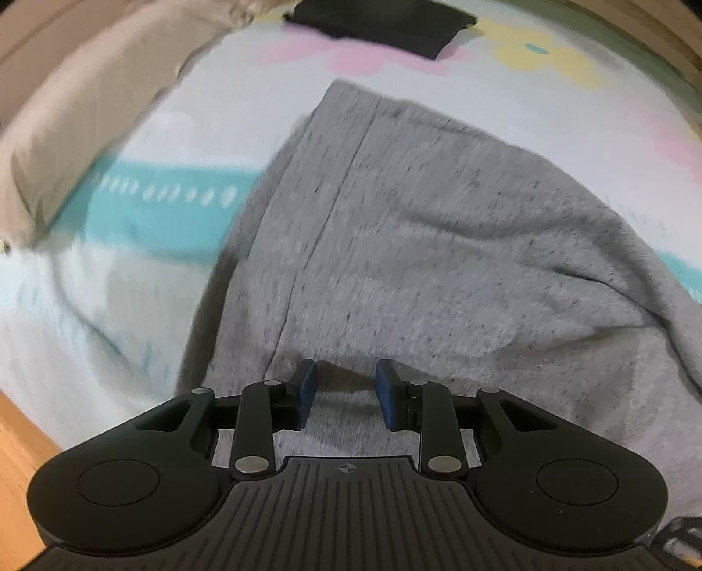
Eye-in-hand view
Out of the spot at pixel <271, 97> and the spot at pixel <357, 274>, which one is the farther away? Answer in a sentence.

The spot at pixel <271, 97> is further.

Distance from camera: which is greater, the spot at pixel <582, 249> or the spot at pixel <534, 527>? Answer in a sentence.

The farther one is the spot at pixel <582, 249>.

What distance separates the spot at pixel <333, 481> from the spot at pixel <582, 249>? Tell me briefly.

Around 210 mm, point to point.

